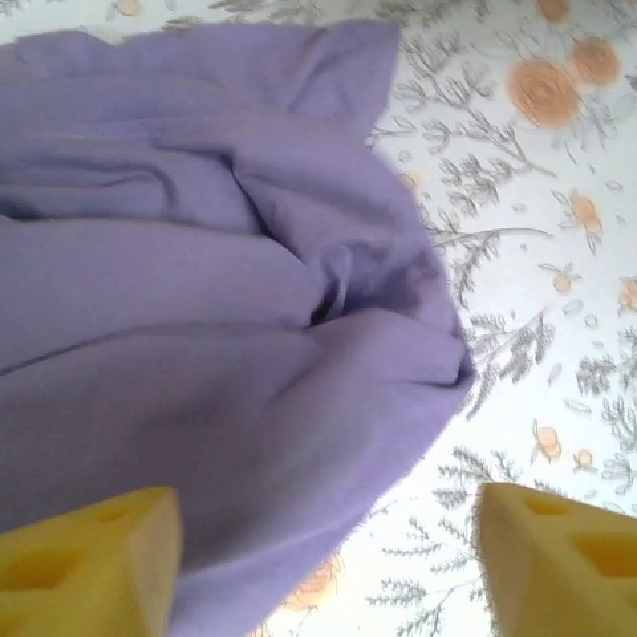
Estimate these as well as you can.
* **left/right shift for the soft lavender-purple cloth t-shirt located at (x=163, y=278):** 5.8 cm to the left
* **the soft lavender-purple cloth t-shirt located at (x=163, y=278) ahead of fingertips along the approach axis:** 10.5 cm
